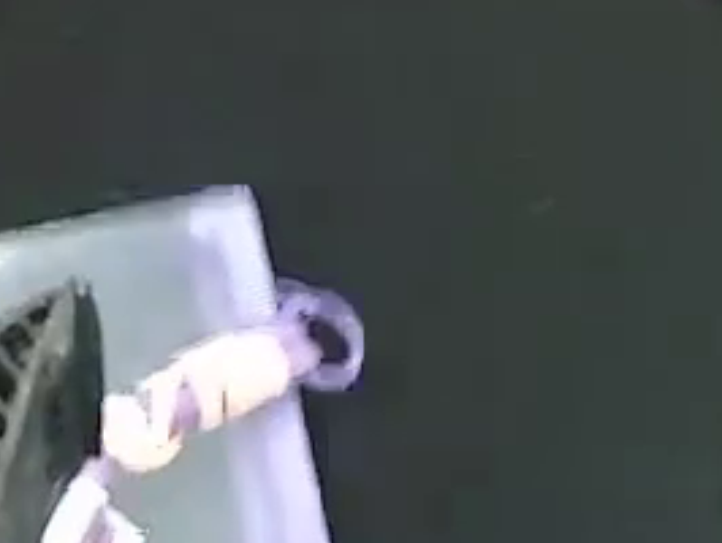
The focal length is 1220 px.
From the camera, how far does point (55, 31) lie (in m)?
0.31

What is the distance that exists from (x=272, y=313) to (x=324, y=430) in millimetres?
32

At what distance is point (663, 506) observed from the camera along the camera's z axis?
0.35 metres

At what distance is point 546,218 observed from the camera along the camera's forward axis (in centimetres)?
35.2

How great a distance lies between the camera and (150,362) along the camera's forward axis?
29.8 centimetres

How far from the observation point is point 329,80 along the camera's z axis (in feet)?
1.10

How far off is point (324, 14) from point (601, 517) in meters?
0.15

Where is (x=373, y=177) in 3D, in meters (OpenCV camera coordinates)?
(0.003, -0.025, 0.333)

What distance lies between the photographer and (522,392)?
337 mm

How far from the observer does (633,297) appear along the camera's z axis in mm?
358

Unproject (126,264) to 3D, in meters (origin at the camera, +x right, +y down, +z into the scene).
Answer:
(-0.058, -0.001, 0.300)

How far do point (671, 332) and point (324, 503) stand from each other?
0.12m

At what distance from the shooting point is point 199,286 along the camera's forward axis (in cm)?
30.5

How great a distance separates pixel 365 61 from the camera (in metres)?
0.34

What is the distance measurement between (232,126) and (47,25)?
55mm

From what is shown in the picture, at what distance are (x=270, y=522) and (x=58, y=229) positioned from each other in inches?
3.45

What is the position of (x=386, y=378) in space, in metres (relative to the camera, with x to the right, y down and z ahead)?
(0.006, 0.027, 0.323)

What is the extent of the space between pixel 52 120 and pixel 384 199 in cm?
9.2
